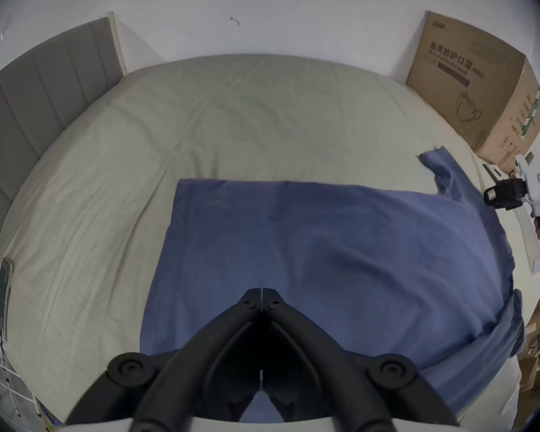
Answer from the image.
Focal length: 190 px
> How far is the point at (406, 254) from where the picture was taken? I need it in m.
Approx. 0.186 meters
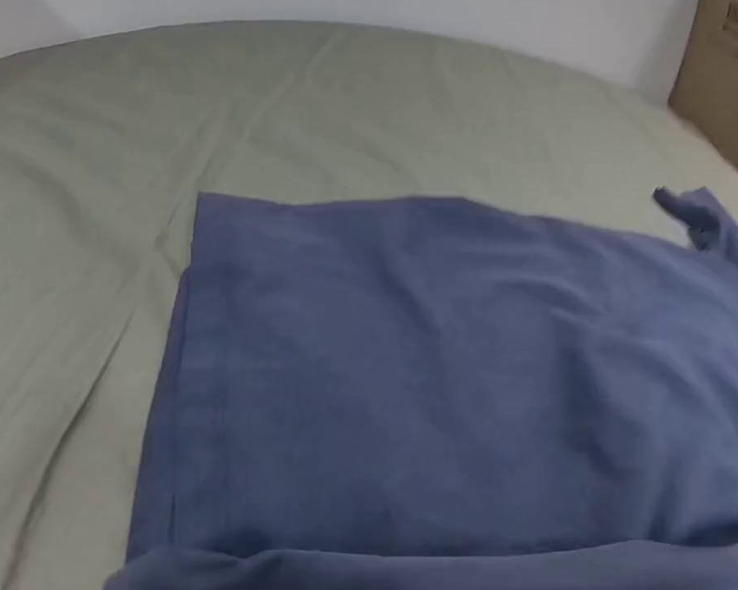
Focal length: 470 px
> How far is the point at (280, 74) from where the picture was taken? I need it in m.
Approx. 0.502 meters
